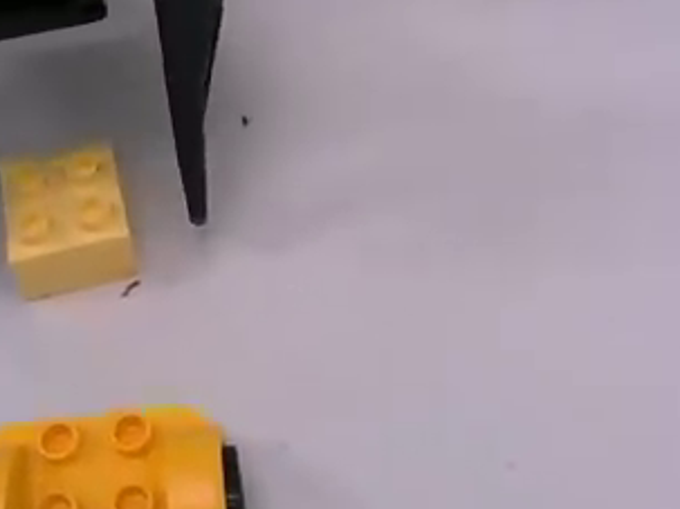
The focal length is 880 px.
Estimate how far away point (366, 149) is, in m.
0.27
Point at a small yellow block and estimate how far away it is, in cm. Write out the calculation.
Pixel: (66, 225)
Opposite edges: (52, 159), (78, 288)
Size in pixels = √((78 − 52)² + (288 − 159)²) = 132 px
Physical size ≈ 3.6 cm
Distance from the camera = focal length × physical size ÷ size in pixels = 880 × 3.6 ÷ 132 = 24.0 cm
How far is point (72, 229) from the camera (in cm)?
22.8
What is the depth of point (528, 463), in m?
0.20
